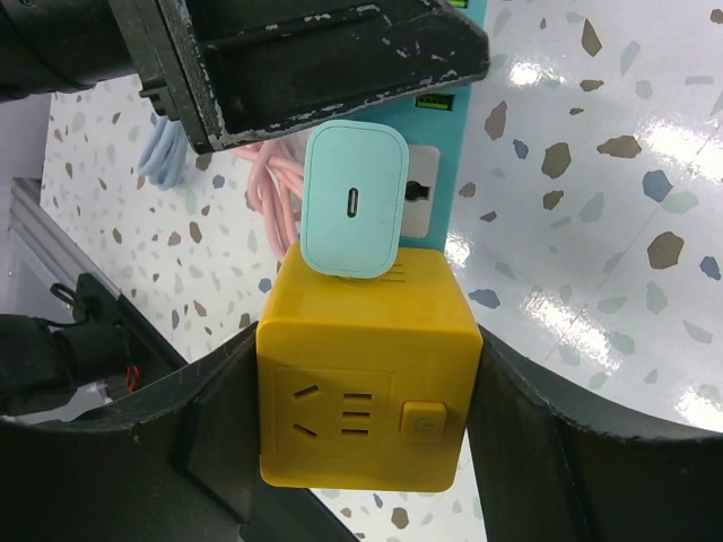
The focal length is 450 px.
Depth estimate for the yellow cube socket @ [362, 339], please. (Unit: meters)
The distance from the camera to the yellow cube socket @ [362, 339] is 0.113 meters.
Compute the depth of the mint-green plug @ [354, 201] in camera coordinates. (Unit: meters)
Measured from the camera, the mint-green plug @ [354, 201] is 0.123 meters away.
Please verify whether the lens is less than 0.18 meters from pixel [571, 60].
No.
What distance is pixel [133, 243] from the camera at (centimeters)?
In this image, the depth of pixel [133, 243] is roughly 46.7 centimeters.
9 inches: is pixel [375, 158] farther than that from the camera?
No.
